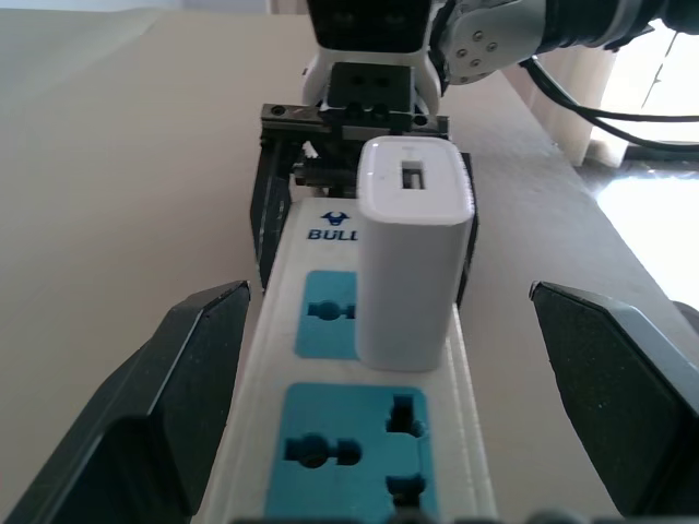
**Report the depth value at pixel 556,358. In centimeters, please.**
approx. 9.3 cm

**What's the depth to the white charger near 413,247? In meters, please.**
approx. 0.083 m

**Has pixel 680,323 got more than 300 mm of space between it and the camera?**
no

